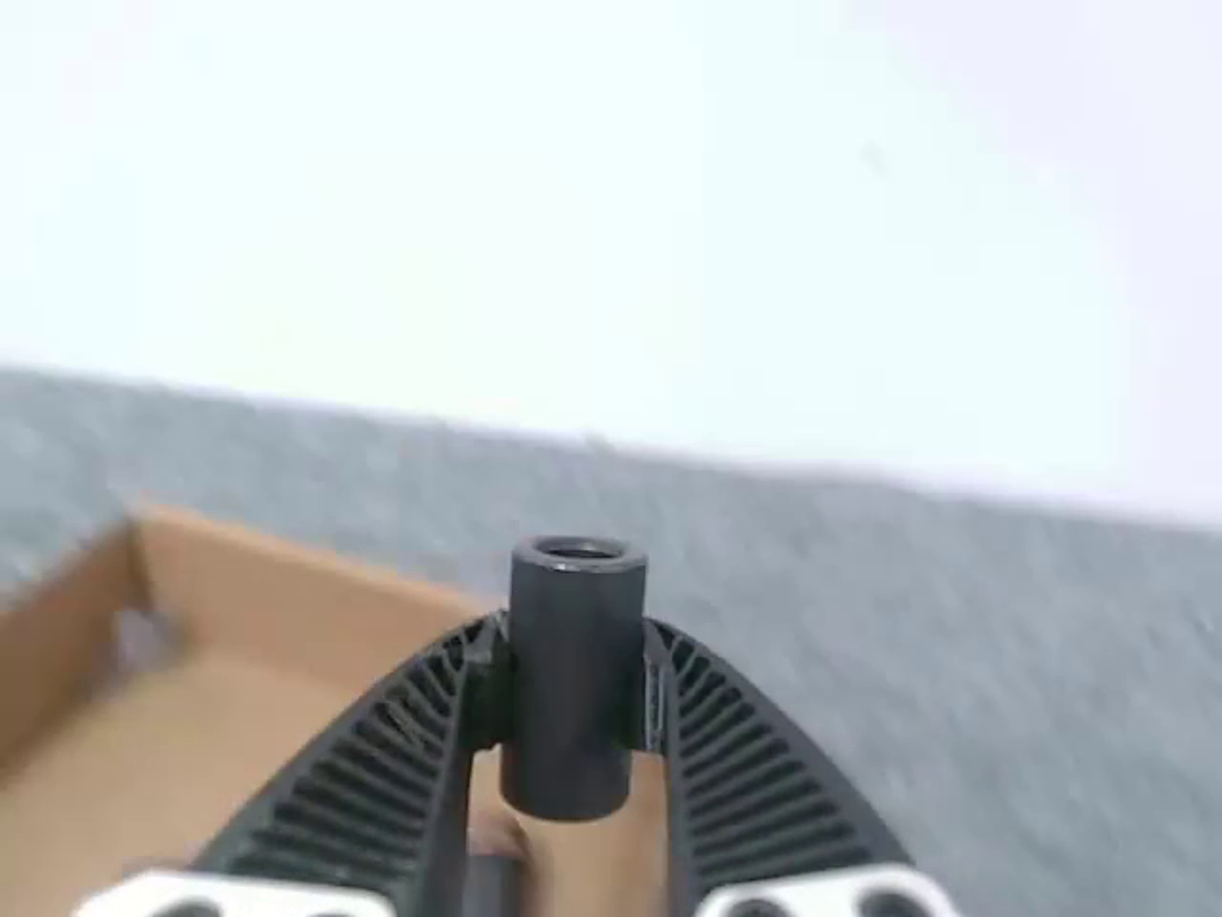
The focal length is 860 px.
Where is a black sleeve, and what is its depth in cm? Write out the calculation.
Location: (575, 690)
Edge pixels: (512, 677), (644, 681)
Size in pixels = √((644 − 512)² + (681 − 677)²) = 132 px
Real size ≈ 1.8 cm
Depth = focal length × real size ÷ size in pixels = 860 × 1.8 ÷ 132 = 11.7 cm
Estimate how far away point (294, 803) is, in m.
0.082
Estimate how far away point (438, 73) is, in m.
0.328
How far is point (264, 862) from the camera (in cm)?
7.6
